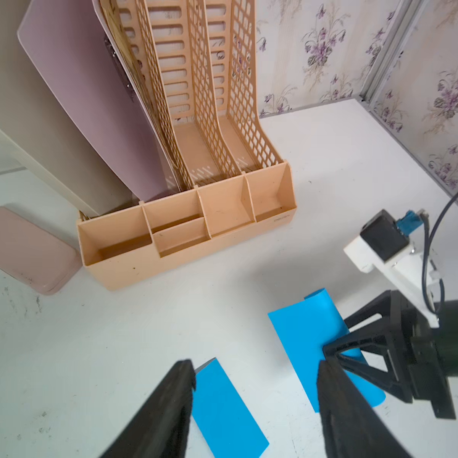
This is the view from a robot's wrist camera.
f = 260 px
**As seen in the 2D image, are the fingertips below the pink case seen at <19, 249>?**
Yes

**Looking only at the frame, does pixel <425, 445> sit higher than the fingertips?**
No

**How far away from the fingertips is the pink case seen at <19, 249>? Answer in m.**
0.444 metres

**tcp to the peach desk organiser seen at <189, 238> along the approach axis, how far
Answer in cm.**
29.5 centimetres

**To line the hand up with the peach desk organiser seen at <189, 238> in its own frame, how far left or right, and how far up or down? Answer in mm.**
Left by 108 millimetres; down by 114 millimetres

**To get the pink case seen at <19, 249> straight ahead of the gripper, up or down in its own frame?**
Down

